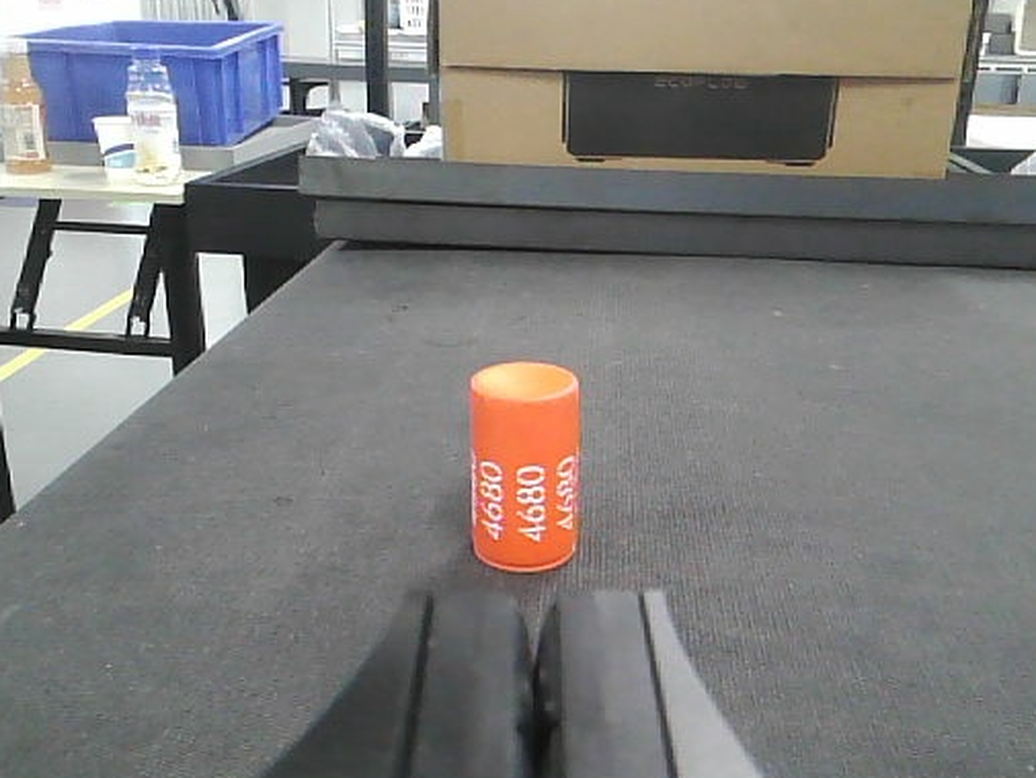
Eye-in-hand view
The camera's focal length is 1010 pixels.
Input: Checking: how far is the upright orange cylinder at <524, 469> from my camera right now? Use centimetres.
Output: 40.9 cm
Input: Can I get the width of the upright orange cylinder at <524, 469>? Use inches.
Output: 1.8 in
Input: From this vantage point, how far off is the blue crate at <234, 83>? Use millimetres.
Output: 1605 mm
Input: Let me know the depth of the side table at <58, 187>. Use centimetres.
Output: 140.7 cm
